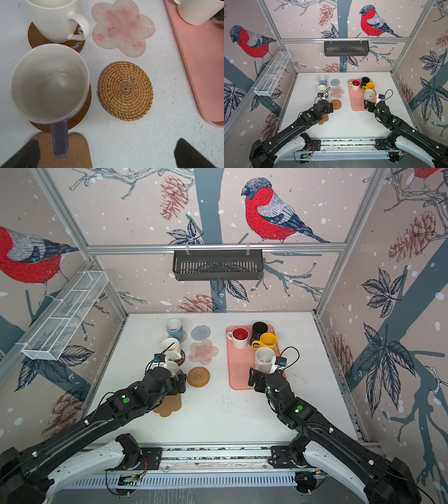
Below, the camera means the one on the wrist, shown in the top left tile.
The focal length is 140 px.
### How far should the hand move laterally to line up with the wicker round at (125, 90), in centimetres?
Estimate: 3.9cm right.

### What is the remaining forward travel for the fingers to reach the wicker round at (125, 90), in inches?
6.2in more.

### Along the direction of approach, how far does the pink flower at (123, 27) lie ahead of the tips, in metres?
Around 0.264m forward.

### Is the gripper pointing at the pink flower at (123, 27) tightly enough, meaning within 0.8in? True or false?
false

